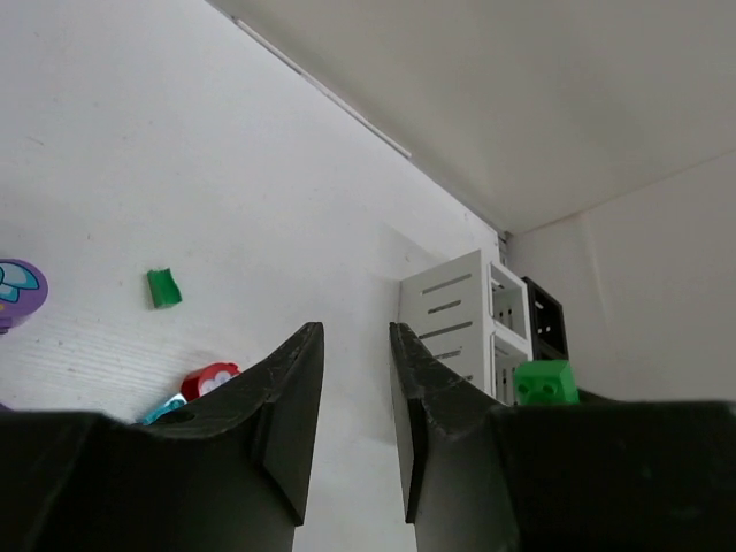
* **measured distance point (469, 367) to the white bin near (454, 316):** 68 mm
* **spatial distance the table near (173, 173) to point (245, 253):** 99 mm
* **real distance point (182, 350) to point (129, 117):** 213 mm
